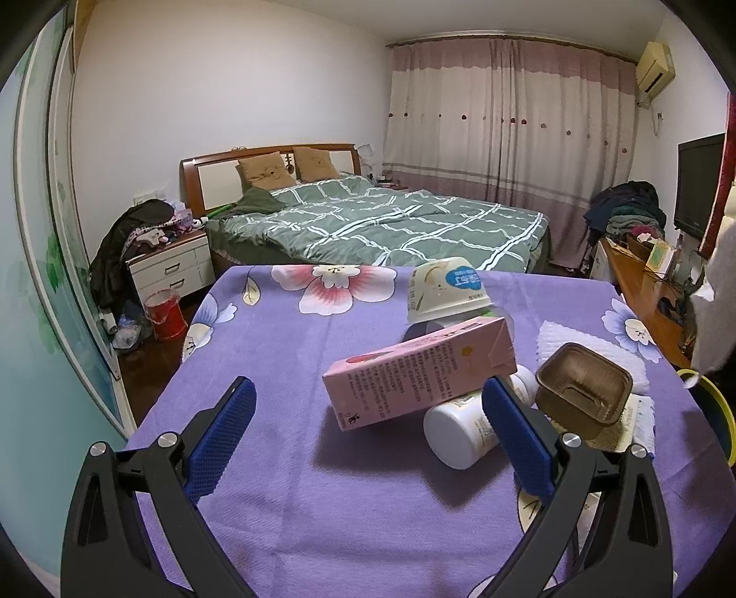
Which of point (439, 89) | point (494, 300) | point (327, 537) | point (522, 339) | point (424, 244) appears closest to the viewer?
point (327, 537)

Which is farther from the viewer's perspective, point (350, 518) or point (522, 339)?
point (522, 339)

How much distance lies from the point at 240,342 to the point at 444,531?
25.4 cm

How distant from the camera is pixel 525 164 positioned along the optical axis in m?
2.338

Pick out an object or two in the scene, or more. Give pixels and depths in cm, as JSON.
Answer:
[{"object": "white cup", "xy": [449, 290], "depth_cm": 24.1}, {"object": "white bottle", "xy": [456, 433], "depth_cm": 14.6}, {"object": "white nightstand", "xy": [170, 267], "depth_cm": 148.0}, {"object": "bed", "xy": [391, 221], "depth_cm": 137.9}, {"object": "pink carton", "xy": [414, 377], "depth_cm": 16.4}, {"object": "brown plastic tray", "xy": [582, 391], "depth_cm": 16.1}]

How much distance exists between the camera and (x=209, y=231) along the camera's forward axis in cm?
165.3

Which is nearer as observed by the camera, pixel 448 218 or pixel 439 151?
pixel 448 218

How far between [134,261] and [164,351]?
0.579 meters

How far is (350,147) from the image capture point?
278.0 cm

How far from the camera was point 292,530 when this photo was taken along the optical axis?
0.401ft

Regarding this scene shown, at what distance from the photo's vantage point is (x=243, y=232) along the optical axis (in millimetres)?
1399

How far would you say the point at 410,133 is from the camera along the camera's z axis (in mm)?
2964

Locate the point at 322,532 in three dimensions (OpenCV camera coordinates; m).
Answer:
(-0.025, 0.133, 0.123)

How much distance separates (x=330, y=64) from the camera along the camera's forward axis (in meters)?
2.164

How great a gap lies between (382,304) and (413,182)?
10.689ft

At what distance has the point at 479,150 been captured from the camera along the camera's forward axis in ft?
8.488

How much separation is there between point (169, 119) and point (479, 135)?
2950 mm

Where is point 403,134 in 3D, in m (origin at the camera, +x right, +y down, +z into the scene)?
(0.465, -2.071, 3.017)
